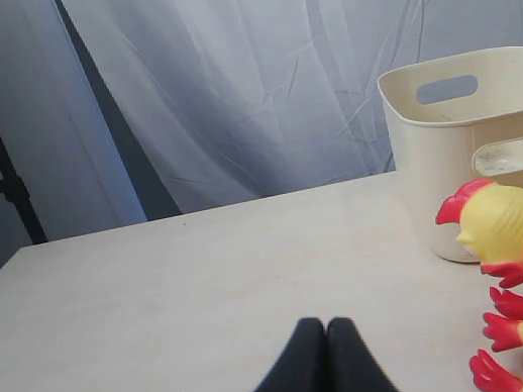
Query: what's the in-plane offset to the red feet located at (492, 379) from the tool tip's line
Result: 10.8 cm to the right and 13.7 cm down
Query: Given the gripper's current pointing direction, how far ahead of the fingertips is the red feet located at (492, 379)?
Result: approx. 16.5 cm
